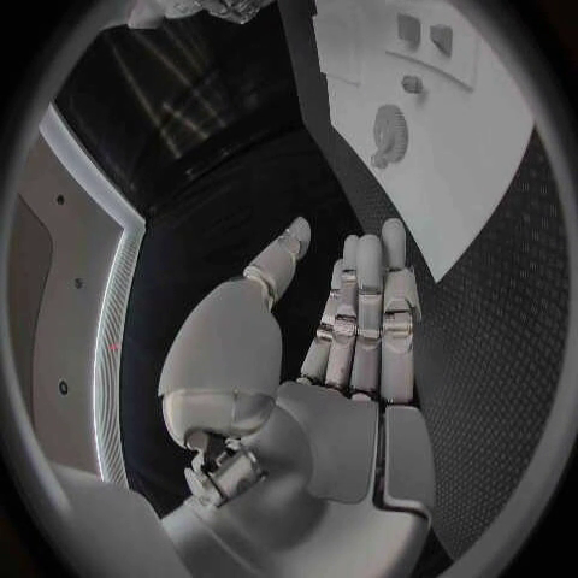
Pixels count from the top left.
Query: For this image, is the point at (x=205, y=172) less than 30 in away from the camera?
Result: no
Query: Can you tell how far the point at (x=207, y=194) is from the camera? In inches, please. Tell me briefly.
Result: Roughly 49 in from the viewpoint.
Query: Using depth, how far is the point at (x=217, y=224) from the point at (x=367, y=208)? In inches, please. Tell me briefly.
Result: approx 42 in
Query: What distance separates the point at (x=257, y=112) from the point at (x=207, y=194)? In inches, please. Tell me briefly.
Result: Roughly 28 in.
